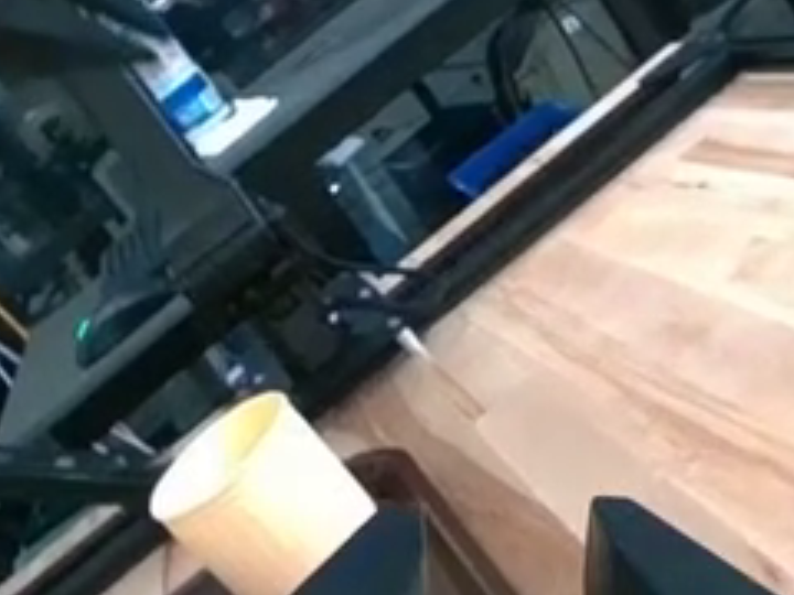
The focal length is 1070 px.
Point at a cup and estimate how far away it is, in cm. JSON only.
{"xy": [263, 504], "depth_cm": 50.3}
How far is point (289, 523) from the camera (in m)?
0.511
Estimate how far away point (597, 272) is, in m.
0.664
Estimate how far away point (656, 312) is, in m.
0.573
